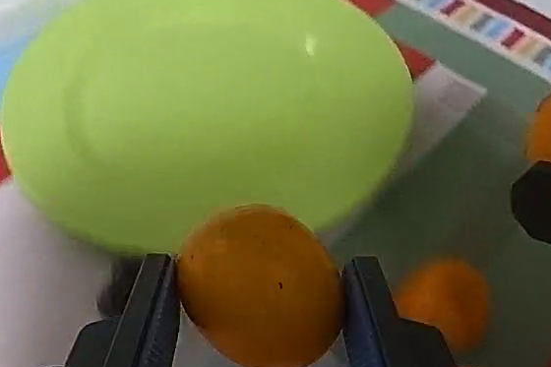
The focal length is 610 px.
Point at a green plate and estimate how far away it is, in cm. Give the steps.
Pixel: (176, 96)
Endpoints: (1, 137), (408, 75)
Size in the image = √((408 - 1)² + (137 - 75)²) = 412 px
True size ≈ 21.5 cm
Distance from the camera = focal length · true size / size in the image = 610 · 21.5 / 412 = 31.8 cm
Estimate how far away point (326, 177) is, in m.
0.28
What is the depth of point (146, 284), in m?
0.10
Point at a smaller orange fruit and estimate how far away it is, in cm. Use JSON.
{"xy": [444, 292], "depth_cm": 20.8}
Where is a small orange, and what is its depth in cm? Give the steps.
Pixel: (258, 283)
Endpoints: (208, 220), (316, 359)
Size in the image = √((316 - 208)² + (359 - 220)²) = 176 px
True size ≈ 3.3 cm
Distance from the camera = focal length · true size / size in the image = 610 · 3.3 / 176 = 11.4 cm
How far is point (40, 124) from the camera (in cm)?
29.6
